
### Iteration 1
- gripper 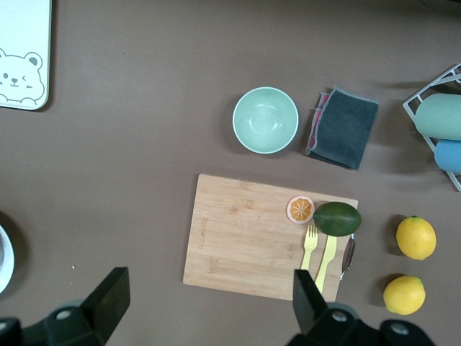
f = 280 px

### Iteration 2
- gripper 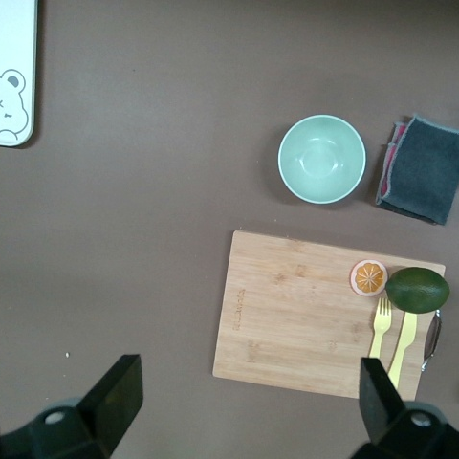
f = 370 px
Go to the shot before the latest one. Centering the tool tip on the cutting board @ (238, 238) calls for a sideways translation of 27 millimeters to the right.
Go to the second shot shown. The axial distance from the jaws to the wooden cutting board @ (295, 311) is 400 millimeters.
